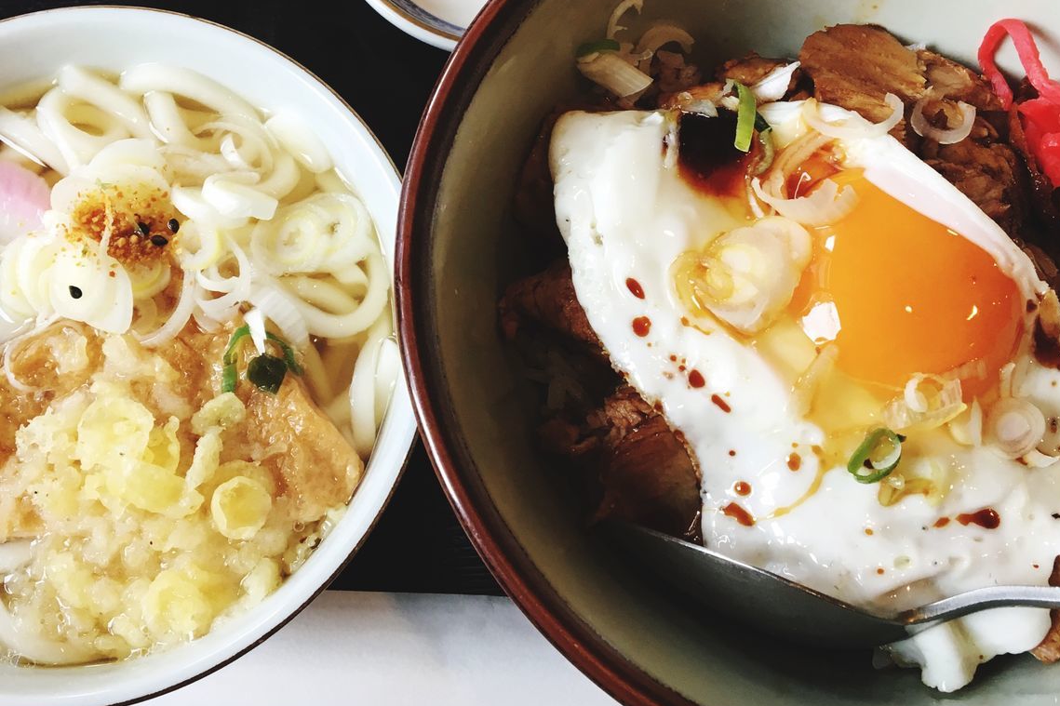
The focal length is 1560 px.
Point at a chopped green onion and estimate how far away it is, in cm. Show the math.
Pixel: (744, 117)
Edges: (744, 84), (744, 152)
Size in pixels = 152 − 84 = 68 px
True size ≈ 1.3 cm
Depth = focal length × true size ÷ size in pixels = 1560 × 1.3 ÷ 68 = 29.8 cm
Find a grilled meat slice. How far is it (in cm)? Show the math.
Pixel: (863, 71)
Edges: (803, 46), (924, 94)
Size in pixels = √((924 − 803)² + (94 − 46)²) = 130 px
True size ≈ 2.6 cm
Depth = focal length × true size ÷ size in pixels = 1560 × 2.6 ÷ 130 = 31.2 cm
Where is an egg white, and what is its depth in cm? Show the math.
Pixel: (765, 411)
Edges: (556, 130), (1046, 630)
Size in pixels = √((1046 − 556)² + (630 − 130)²) = 700 px
True size ≈ 12.8 cm
Depth = focal length × true size ÷ size in pixels = 1560 × 12.8 ÷ 700 = 28.5 cm
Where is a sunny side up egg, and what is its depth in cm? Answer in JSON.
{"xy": [837, 362], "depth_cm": 28.8}
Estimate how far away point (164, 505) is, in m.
0.32
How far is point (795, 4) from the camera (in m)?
0.33
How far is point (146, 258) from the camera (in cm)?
34.4
